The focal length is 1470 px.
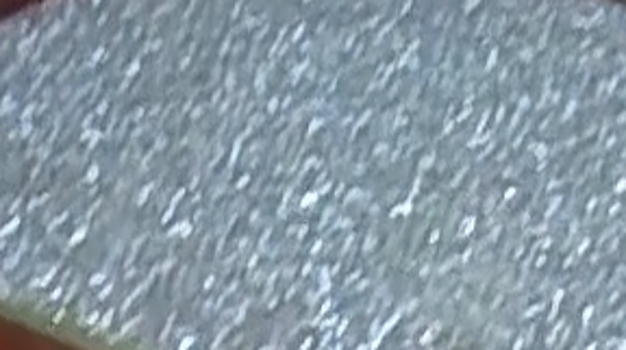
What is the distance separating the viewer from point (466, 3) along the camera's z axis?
41.52 inches

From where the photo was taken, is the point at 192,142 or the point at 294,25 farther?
the point at 294,25

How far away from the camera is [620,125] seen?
2.900 feet

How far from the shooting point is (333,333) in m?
0.694

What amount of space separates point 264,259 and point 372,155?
0.131 meters

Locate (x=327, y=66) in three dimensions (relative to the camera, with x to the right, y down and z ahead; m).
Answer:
(0.010, -0.073, 0.992)

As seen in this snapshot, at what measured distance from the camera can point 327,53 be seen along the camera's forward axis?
100.6 cm

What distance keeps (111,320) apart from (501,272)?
201mm

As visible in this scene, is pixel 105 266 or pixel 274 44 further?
pixel 274 44

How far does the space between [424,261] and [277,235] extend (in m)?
0.082

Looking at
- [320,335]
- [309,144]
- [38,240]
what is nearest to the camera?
[320,335]

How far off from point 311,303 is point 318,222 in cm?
7.8

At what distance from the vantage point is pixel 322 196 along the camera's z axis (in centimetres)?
81.4

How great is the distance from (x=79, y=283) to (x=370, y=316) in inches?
5.77

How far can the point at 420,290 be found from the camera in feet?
2.382

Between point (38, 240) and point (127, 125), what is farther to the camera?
point (127, 125)

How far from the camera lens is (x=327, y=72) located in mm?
979

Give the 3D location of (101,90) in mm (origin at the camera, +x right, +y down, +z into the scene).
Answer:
(-130, -52, 912)

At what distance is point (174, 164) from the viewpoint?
0.852m

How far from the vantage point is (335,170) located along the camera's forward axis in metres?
0.842

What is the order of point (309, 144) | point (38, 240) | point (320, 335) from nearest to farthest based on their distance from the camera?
point (320, 335) → point (38, 240) → point (309, 144)

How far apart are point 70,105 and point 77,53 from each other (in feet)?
0.299

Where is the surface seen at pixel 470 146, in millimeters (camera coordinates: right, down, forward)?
(95, -17, 883)
